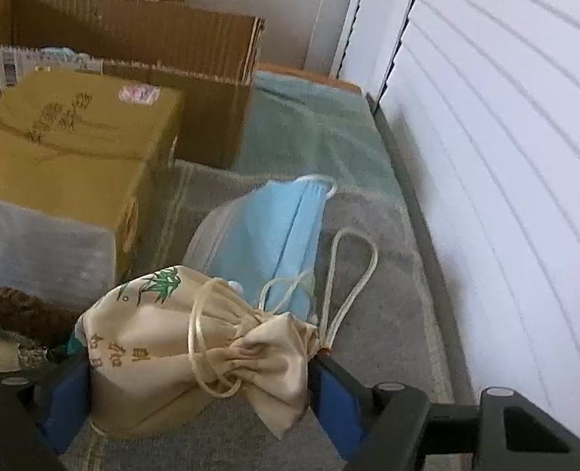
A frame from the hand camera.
**Does the gold wrapped box located at (x=49, y=161) lie beyond 0.093 m of the camera? Answer yes or no.**
Yes.

**Does the open cardboard box located at (x=215, y=108) lie beyond 0.2 m of the camera? Answer yes or no.**
Yes.

**Does the tabletop located at (x=390, y=321) lie beyond 0.5 m of the camera? Answer yes or no.**
No.

**Does the blue face mask located at (x=276, y=235) lie beyond 0.3 m of the camera? Answer yes or no.**
No.

**Does point (x=65, y=186) lie beyond 0.07 m of the camera? Answer yes or no.**
Yes.

**Does the cream drawstring pouch located at (x=155, y=341) lie beyond 0.06 m of the camera? Answer yes or no.**
Yes.

**Estimate depth: point (x=47, y=177). (in metres)**
0.178

